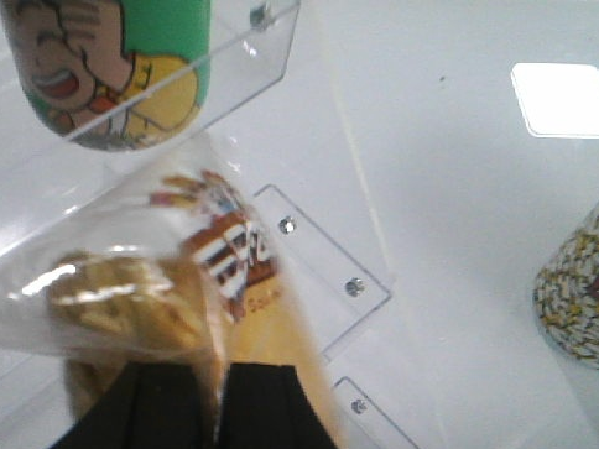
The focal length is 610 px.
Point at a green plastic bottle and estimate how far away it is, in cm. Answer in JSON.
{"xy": [88, 55], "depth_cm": 17.3}
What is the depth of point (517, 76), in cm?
51.5
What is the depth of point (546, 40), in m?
0.537
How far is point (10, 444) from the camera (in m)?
0.350
